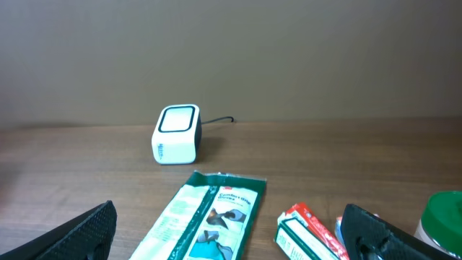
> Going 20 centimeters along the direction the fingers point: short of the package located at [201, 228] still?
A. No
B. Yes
A
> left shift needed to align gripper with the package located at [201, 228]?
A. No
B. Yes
B
